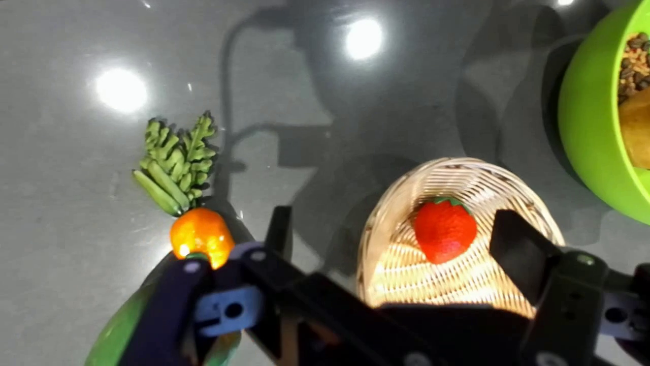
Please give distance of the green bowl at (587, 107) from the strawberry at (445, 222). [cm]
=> 12.3 cm
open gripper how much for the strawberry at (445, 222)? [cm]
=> 4.2 cm
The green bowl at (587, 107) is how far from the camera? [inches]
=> 10.0 in
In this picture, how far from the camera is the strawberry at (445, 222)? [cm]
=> 26.6 cm
